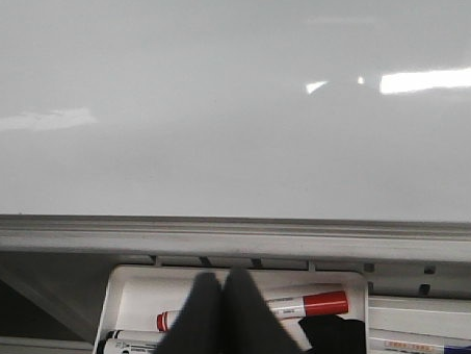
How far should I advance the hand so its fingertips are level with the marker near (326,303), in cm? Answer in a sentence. The forward distance from the fingertips along the gripper's pointing direction to the marker near (326,303) is 20.7 cm.
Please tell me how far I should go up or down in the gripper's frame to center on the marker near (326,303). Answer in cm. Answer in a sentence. The up/down move of the end effector in its own frame that lines it up with the marker near (326,303) is 14.5 cm down.
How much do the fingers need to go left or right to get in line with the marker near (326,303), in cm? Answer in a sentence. To be in line with the marker near (326,303), the fingertips should slide 7.2 cm right.
